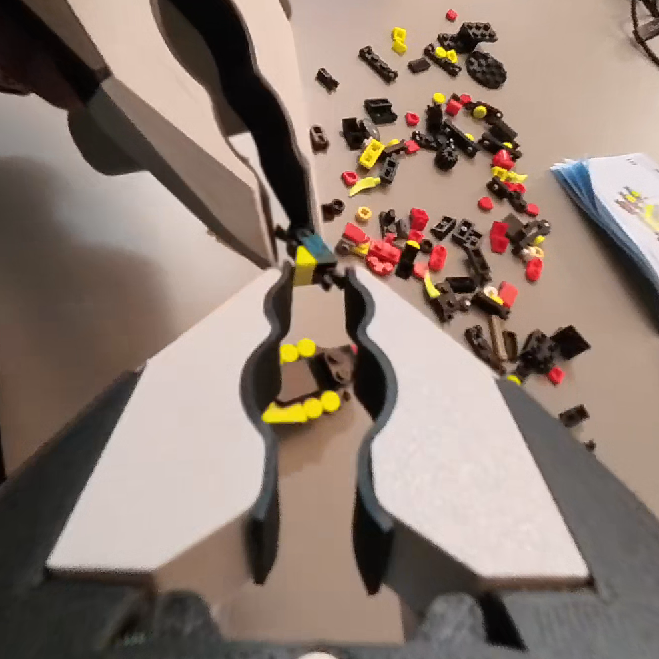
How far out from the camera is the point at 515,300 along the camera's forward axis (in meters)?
0.299

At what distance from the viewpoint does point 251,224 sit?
148 mm

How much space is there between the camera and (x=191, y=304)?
0.760 feet

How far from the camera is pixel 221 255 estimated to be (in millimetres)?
247

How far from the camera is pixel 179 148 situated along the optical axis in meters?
0.133

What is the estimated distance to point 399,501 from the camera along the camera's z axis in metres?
0.073

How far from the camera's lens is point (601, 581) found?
0.064 metres

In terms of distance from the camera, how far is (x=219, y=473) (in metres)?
0.076

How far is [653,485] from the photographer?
0.908 feet
